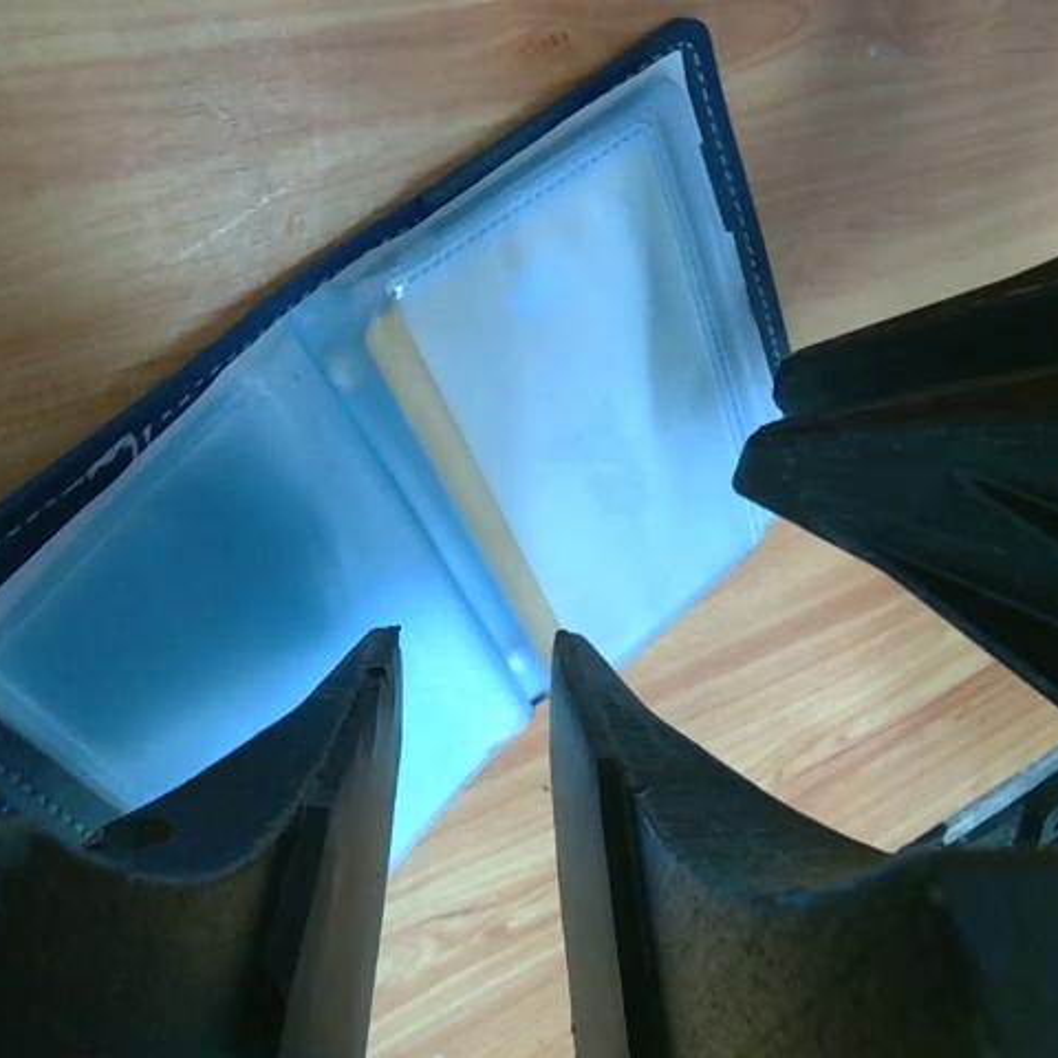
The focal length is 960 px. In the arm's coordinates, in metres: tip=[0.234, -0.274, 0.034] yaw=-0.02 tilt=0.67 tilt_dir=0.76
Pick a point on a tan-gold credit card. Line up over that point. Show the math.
Tan-gold credit card: at (466, 499)
Going straight down, the gripper lands at: (417, 595)
Error right in the picture ≈ 0.008 m
Error up in the picture ≈ 0.018 m
Picture right, in the arm's axes = (cos(yaw), sin(yaw)) = (cos(-0.02), sin(-0.02)) = (1.000, -0.020)
Picture up, in the arm's axes = (-sin(yaw), cos(yaw)) = (0.020, 1.000)
Move = error right * picture right + error up * picture up = 0.008 * (1.000, -0.020) + 0.018 * (0.020, 1.000) = (0.008, 0.018) m
Goal = tip + move = (0.234, -0.274) + (0.008, 0.018) = (0.242, -0.256) m
Length of the move = sqrt(0.008^2 + 0.018^2) = 0.01970 m
Lined up already (within 0.02 m)? 0.01970 < 0.02, so yes
